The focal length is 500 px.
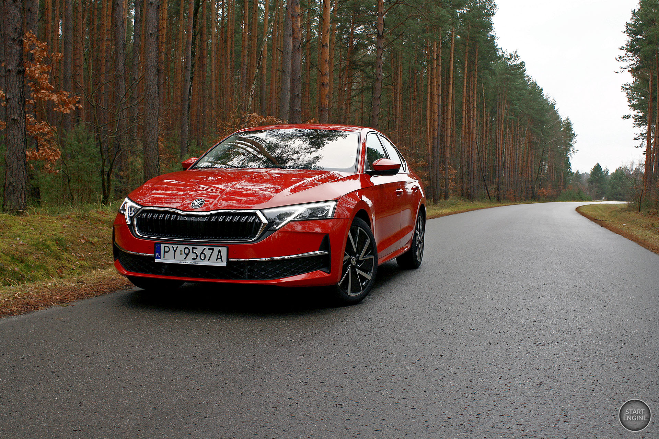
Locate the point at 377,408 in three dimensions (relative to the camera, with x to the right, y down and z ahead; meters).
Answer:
(0.24, 0.93, 2.45)

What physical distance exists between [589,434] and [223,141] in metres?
4.66

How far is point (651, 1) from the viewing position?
3381cm

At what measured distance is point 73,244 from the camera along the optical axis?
696 cm

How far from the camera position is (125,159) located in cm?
1644

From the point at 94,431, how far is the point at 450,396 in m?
1.71

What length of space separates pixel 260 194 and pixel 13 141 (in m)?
7.11

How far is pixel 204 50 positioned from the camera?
30.2 m

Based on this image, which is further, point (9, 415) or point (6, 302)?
point (6, 302)

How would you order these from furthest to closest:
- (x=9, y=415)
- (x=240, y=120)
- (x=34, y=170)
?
(x=240, y=120), (x=34, y=170), (x=9, y=415)

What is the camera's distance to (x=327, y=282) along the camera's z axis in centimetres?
412

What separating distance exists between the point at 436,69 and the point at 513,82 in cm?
2905

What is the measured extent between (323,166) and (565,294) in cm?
289

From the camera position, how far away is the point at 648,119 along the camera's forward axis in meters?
37.2

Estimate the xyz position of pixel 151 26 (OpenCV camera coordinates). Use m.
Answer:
(-4.40, -4.77, 12.38)

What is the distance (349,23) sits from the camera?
30.0 m

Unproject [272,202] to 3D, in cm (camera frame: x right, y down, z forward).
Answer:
(-45, -13, 391)

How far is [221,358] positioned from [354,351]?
863 mm

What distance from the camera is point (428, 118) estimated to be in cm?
3522

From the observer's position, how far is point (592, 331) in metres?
3.92

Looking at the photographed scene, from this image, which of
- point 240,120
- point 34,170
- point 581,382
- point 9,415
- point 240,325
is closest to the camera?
point 9,415

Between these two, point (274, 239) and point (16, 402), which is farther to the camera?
point (274, 239)

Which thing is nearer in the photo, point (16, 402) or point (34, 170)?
point (16, 402)
